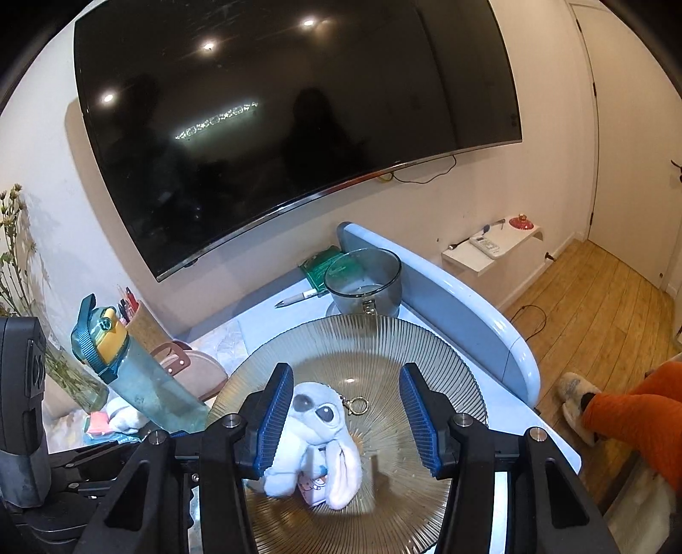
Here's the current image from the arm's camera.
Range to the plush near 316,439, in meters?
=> About 0.215m from the camera.
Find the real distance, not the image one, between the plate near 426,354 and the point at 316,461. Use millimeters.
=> Close to 157mm.
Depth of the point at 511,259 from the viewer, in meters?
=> About 0.977m from the camera.
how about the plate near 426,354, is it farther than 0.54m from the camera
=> no
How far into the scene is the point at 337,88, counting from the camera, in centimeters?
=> About 30.5cm from the camera.
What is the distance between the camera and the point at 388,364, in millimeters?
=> Maybe 304mm.
